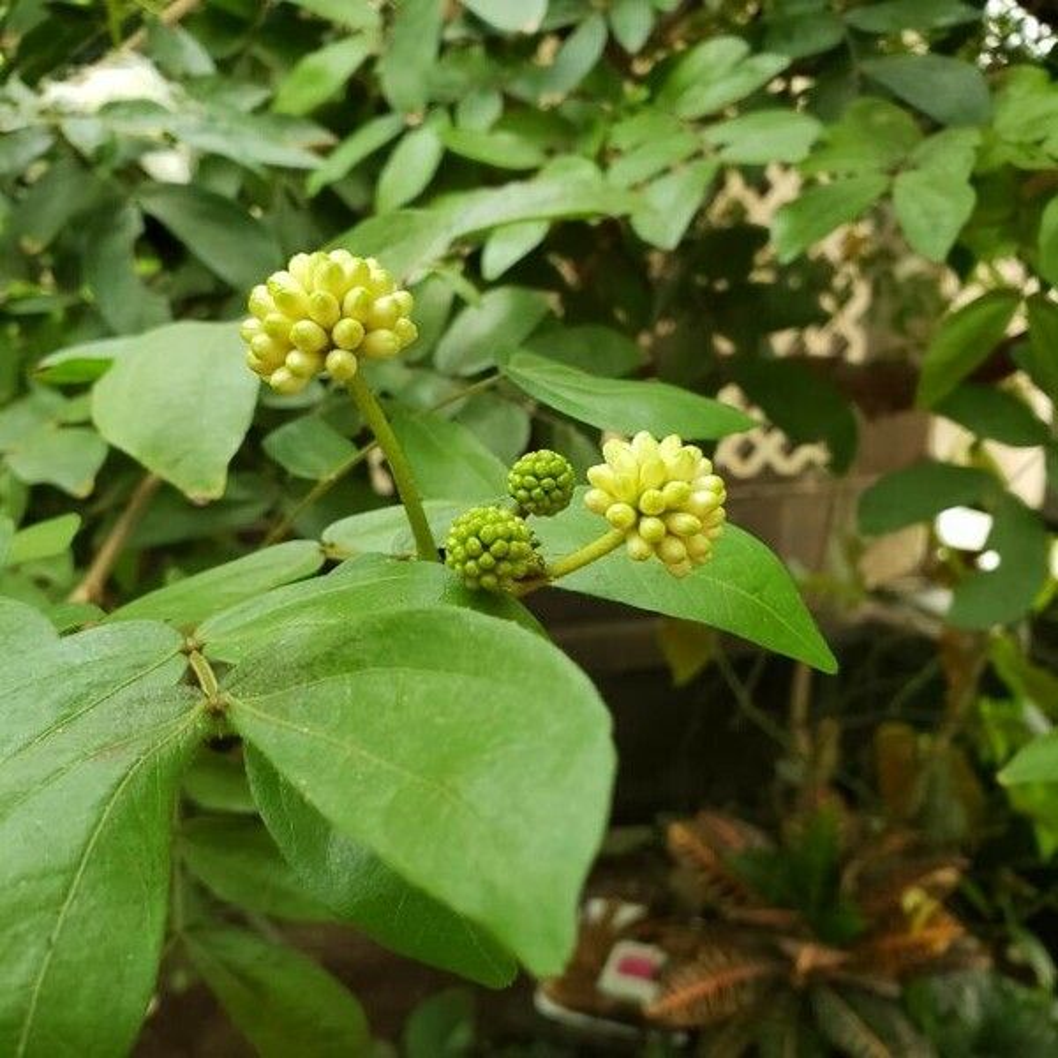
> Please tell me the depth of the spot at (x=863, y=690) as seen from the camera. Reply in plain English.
Maybe 156.9 cm.
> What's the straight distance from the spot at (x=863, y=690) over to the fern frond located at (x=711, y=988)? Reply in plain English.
~43.5 cm
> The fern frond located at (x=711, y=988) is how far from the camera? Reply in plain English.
119.7 cm from the camera.
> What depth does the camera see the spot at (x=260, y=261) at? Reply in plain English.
85.0 cm.
